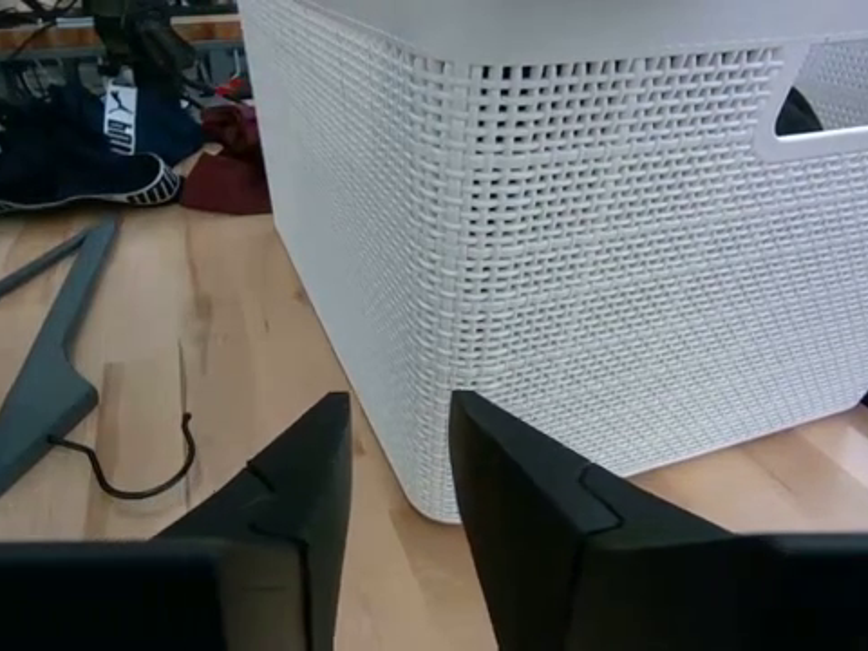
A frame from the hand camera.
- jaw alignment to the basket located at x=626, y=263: right: 0.075 meters and up: 0.009 meters
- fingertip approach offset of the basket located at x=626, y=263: 0.088 meters
